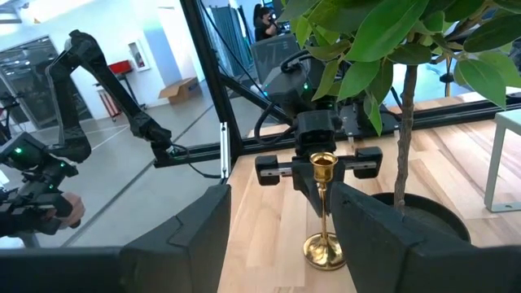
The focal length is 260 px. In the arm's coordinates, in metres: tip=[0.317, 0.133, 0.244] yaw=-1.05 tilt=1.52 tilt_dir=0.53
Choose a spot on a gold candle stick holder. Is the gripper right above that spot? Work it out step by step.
Gold candle stick holder: at (322, 251)
Spot straight below the gripper: below the image
Offset right in the image ≈ 0.025 m
Offset up in the image ≈ 0.205 m
Image right, in the arm's axes = (cos(yaw), sin(yaw)) = (cos(-1.05), sin(-1.05)) = (0.498, -0.867)
Image up, in the arm's axes = (-sin(yaw), cos(yaw)) = (0.867, 0.498)
Move = offset right × image right + offset up × image up = 0.025 × (0.498, -0.867) + 0.205 × (0.867, 0.498) = (0.190, 0.080) m
New position = tip + move = (0.317, 0.133) + (0.190, 0.080) = (0.507, 0.213) m
Length of the move = √(0.190² + 0.080²) = 0.206 m
Lined up (within 0.02 m)? 0.206 ≥ 0.02, so no
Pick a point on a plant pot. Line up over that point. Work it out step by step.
Plant pot: at (426, 211)
Spot straight below the gripper: below the image
Offset right in the image ≈ 0.146 m
Offset up in the image ≈ 0.155 m
Image right, in the arm's axes = (cos(yaw), sin(yaw)) = (cos(-1.05), sin(-1.05)) = (0.498, -0.867)
Image up, in the arm's axes = (-sin(yaw), cos(yaw)) = (0.867, 0.498)
Move = offset right × image right + offset up × image up = 0.146 × (0.498, -0.867) + 0.155 × (0.867, 0.498) = (0.207, -0.049) m
New position = tip + move = (0.317, 0.133) + (0.207, -0.049) = (0.524, 0.084) m
Length of the move = √(0.207² + (-0.049)²) = 0.213 m
Already lined up (within 0.02 m)? 0.213 ≥ 0.02, so no
